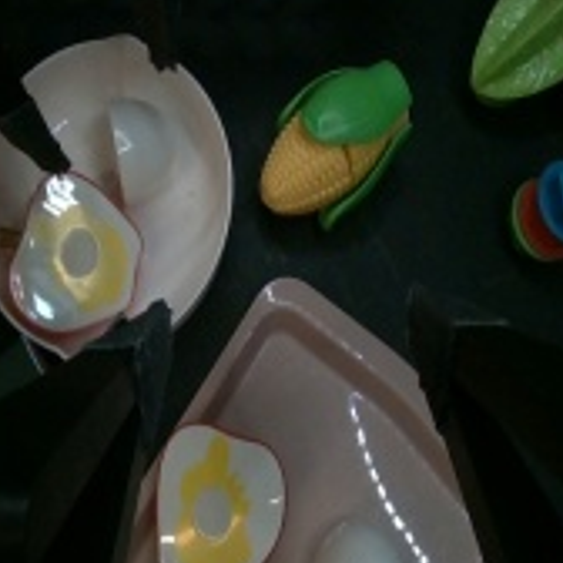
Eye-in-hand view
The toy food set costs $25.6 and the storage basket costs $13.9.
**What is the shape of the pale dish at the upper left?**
Round

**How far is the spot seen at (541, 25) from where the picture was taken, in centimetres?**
Approx. 29.8 centimetres

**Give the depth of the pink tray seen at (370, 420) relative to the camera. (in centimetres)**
Approx. 28.9 centimetres

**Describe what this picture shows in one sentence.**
Dark gripper parts reach over a black surface holding a toy corn cob, a green item, some small colourful pieces, and a pale pink plate and tray with toy fried eggs and rounded white items on them.

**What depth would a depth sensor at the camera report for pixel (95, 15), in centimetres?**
Approx. 32.2 centimetres

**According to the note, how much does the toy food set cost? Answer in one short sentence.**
The toy food set costs $25.6.

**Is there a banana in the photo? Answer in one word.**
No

